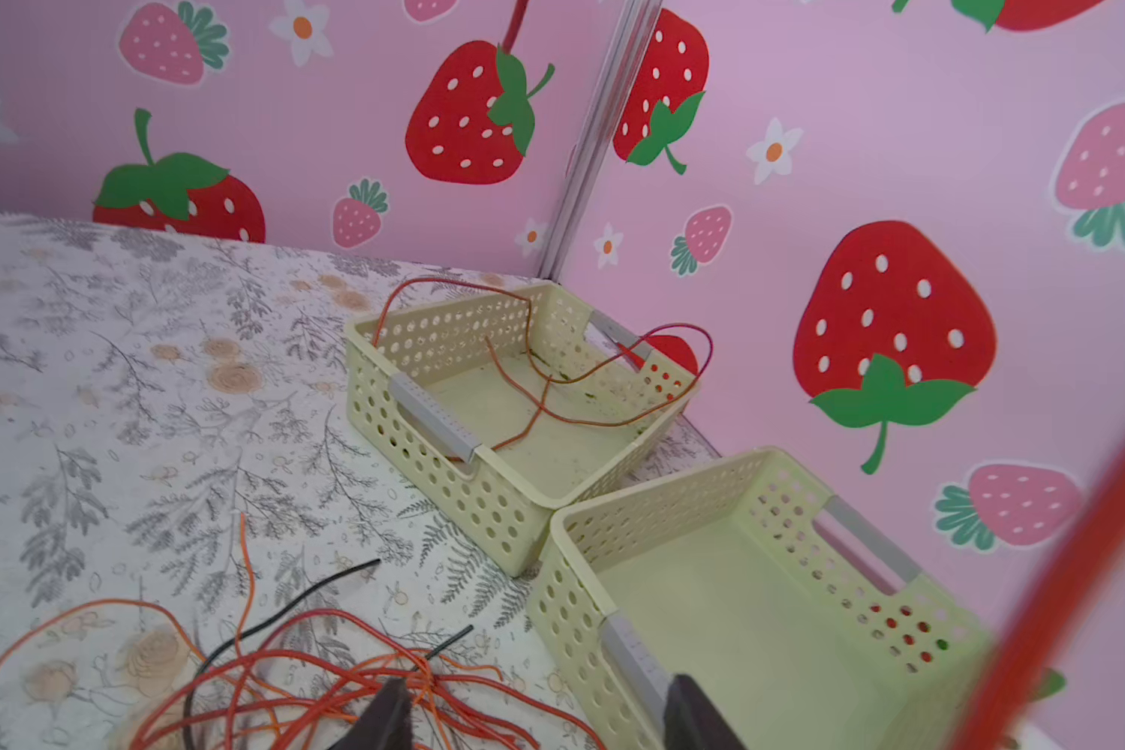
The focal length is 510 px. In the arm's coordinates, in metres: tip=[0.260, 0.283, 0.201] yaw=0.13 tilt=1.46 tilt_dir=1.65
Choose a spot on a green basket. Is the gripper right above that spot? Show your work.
Green basket: pixel (434, 405)
Where the gripper would land: below the image
Offset right in the image ≈ -0.031 m
Offset up in the image ≈ 0.234 m
Image right, in the arm's axes = (cos(yaw), sin(yaw)) = (cos(0.13), sin(0.13)) = (0.992, 0.130)
Image up, in the arm's axes = (-sin(yaw), cos(yaw)) = (-0.130, 0.992)
Move = offset right × image right + offset up × image up = -0.031 × (0.992, 0.130) + 0.234 × (-0.130, 0.992) = (-0.061, 0.228) m
New position = tip + move = (0.260, 0.283) + (-0.061, 0.228) = (0.199, 0.511) m
Distance to move = √((-0.061)² + 0.228²) = 0.236 m
Lined up (within 0.02 m)? 0.236 ≥ 0.02, so no
